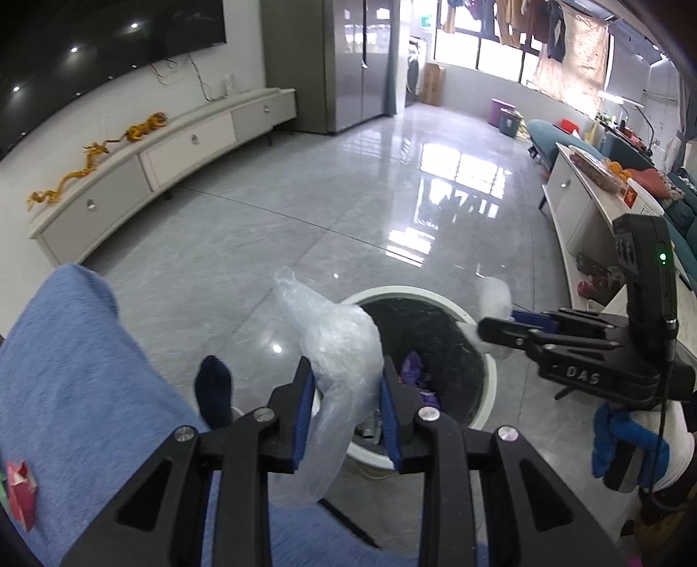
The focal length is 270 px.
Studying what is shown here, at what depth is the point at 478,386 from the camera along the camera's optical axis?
316 millimetres

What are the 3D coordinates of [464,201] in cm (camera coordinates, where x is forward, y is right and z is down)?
(117.4, 59.1, -45.7)

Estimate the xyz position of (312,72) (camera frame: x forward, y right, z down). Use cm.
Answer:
(134.2, -22.2, -149.7)

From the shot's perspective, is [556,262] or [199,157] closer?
[556,262]

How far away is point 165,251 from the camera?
3.048 feet

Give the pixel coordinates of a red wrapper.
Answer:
(19, 488)

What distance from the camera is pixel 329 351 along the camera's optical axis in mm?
106

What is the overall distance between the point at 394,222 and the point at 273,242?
1.575 feet

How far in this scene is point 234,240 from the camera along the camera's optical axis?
0.96m

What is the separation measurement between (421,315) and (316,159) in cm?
132.5

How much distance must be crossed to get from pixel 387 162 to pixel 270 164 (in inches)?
26.89

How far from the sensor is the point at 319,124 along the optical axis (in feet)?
5.41

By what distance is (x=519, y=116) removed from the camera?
6.876 ft

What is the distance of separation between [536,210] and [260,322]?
1.54 meters

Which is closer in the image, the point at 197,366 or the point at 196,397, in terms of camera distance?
the point at 196,397

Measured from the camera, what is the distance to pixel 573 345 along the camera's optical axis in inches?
4.51

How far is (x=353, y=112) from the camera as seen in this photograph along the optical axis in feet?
5.62

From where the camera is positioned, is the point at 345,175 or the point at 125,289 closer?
the point at 125,289
